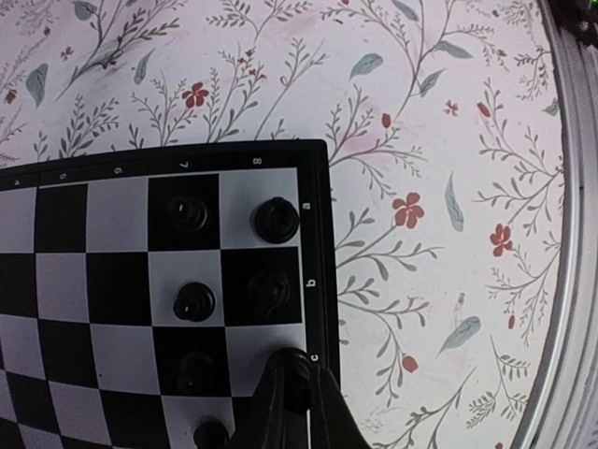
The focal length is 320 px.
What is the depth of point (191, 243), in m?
0.126
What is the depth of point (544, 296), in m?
0.155
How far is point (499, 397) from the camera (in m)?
0.145
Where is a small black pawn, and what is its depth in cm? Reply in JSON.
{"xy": [277, 217], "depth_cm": 12.5}
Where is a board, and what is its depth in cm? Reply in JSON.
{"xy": [96, 261], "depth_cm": 12.0}
